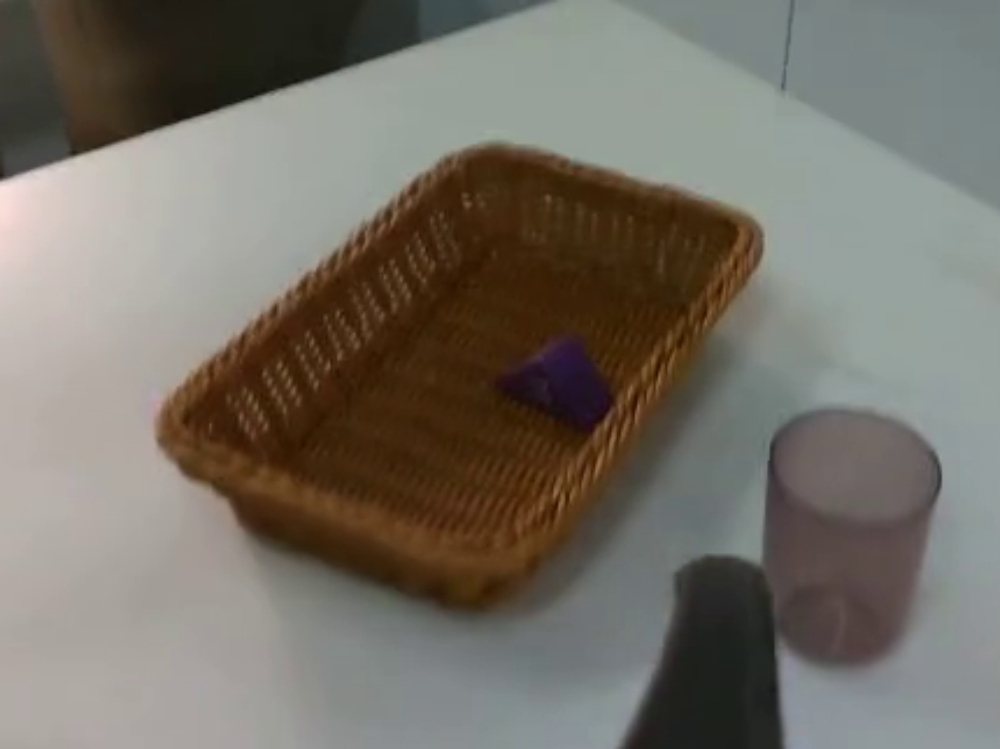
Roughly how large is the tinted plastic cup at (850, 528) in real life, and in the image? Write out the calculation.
Actual span ≈ 10.8 cm
Edge pixels: (839, 661), (860, 410)
Span in pixels = √((860 - 839)² + (661 - 410)²) = 252 px
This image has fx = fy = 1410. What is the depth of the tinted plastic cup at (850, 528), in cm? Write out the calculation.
Depth = focal length × actual span / span in pixels = 1410 × 10.8 / 252 = 60.4 cm
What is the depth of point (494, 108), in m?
1.003
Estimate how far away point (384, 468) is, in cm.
69.7
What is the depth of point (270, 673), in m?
0.599
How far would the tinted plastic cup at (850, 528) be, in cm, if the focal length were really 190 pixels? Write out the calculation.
Depth = focal length × actual span / span in pixels = 190 × 10.8 / 252 = 8.1 cm
